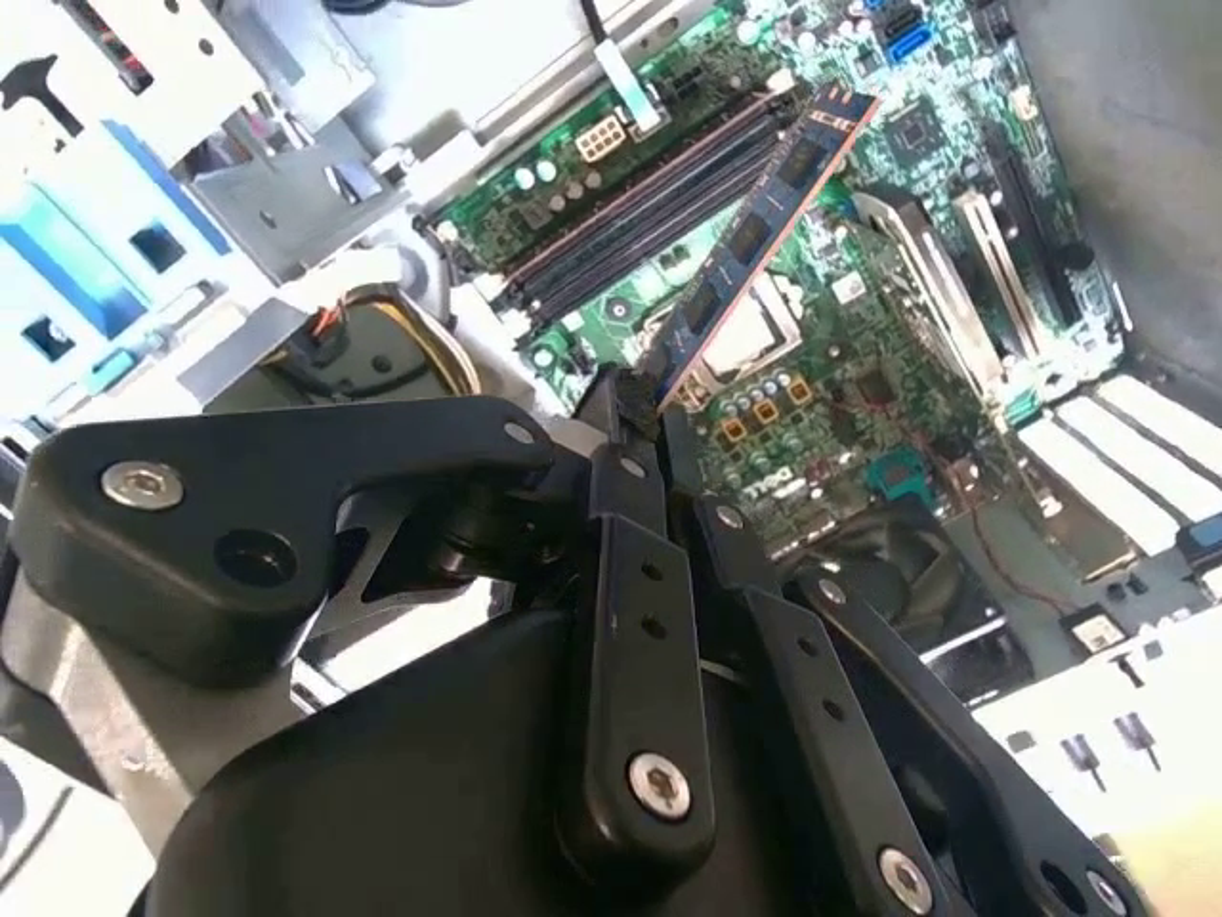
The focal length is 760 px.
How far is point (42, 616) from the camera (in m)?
0.068
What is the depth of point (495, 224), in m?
0.337
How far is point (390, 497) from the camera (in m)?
0.093
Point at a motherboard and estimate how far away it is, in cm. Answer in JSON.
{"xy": [936, 304], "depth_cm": 28.3}
